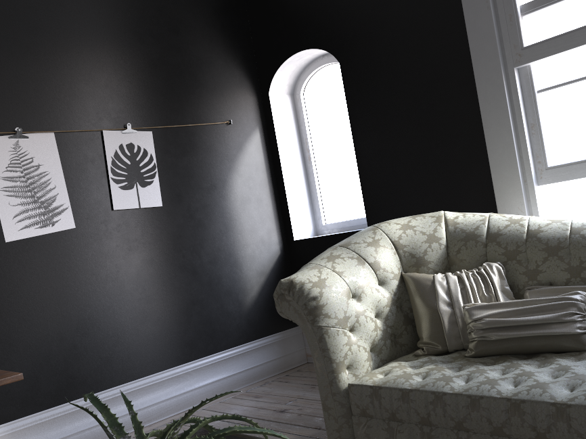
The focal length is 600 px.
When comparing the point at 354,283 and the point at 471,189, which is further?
the point at 471,189

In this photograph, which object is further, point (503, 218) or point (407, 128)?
point (407, 128)

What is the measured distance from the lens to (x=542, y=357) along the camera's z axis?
8.43 feet

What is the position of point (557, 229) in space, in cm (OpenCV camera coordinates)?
(134, 5, 308)

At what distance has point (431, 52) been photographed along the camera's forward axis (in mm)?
4144

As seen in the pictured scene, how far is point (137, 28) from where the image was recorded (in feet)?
14.9

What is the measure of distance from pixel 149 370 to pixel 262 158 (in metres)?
2.06

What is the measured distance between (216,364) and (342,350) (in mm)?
1992

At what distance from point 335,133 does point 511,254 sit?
242 cm

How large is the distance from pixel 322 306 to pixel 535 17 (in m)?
2.14

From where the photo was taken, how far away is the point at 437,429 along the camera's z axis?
8.12 ft

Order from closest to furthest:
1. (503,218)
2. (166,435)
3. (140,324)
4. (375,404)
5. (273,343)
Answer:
(166,435) → (375,404) → (503,218) → (140,324) → (273,343)

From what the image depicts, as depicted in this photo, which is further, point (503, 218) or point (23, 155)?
point (23, 155)

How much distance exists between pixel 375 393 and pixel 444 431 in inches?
13.9

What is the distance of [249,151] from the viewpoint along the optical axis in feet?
17.0

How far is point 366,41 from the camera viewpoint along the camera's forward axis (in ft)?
14.8

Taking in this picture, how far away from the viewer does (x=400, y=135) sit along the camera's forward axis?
4386 millimetres

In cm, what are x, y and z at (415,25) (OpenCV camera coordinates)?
(84, -134, 421)

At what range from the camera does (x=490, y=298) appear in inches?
118

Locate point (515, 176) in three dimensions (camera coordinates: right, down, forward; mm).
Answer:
(1348, -257, 3681)

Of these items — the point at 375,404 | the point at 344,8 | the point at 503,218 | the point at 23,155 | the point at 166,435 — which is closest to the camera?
the point at 166,435

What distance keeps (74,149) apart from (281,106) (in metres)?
1.99

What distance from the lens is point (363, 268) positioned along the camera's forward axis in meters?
3.16
